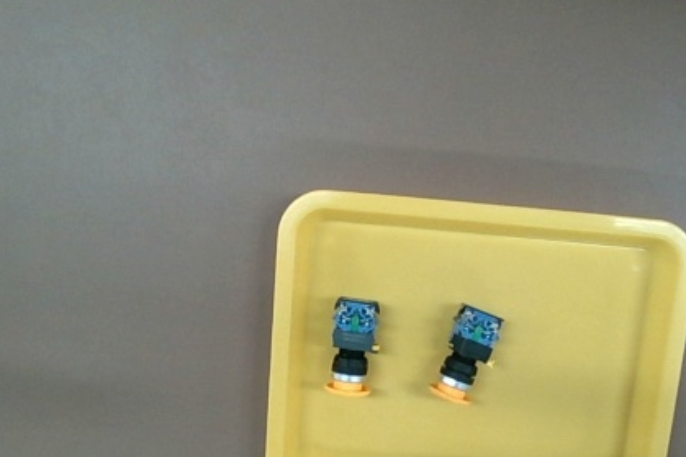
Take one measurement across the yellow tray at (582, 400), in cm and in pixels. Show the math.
Physical size ≈ 33.4 cm
Opposite edges: (270, 345), (678, 382)
Apparent size = √((678 - 270)² + (382 - 345)²) = 410 px
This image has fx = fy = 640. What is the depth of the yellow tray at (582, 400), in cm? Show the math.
Depth = focal length · physical size / apparent size = 640 · 33.4 / 410 = 52.1 cm
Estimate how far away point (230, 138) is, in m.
0.510
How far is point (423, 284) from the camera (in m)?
0.530
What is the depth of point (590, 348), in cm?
54.0
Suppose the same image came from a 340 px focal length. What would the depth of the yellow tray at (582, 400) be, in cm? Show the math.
Depth = focal length · physical size / apparent size = 340 · 33.4 / 410 = 27.7 cm
